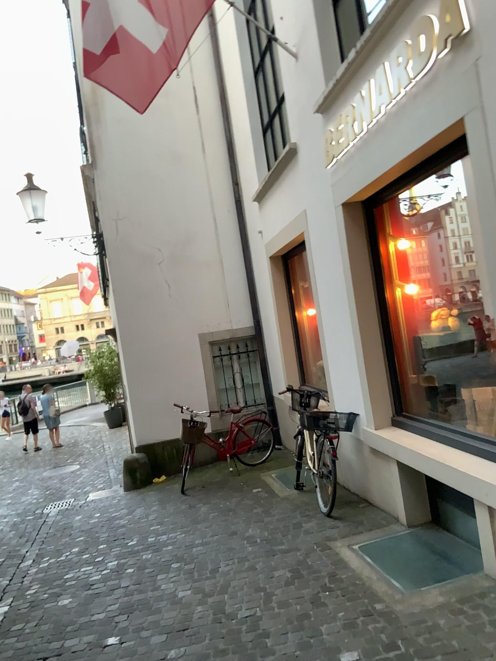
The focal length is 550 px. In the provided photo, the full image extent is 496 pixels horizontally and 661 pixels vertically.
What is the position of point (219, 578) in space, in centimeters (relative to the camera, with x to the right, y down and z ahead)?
(-19, 178, 385)

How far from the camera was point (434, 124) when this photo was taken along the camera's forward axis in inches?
121

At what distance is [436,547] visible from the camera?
12.1 feet

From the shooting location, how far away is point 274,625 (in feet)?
9.96

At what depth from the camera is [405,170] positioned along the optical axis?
144 inches

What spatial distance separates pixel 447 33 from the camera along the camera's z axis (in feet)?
9.16

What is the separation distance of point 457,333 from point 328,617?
93.4 inches

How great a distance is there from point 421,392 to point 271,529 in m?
1.74

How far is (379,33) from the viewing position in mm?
3498

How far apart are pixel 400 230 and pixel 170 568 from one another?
3.24 m

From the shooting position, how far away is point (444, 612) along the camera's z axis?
112 inches

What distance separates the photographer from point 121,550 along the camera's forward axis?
4926 mm

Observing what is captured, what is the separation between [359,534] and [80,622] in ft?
6.81

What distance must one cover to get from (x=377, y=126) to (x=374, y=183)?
0.41 metres

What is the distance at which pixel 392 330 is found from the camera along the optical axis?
4.73 metres

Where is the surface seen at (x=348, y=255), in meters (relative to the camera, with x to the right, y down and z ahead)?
(0.86, -0.57, 4.67)

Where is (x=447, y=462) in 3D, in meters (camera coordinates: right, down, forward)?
(1.22, 0.85, 3.37)
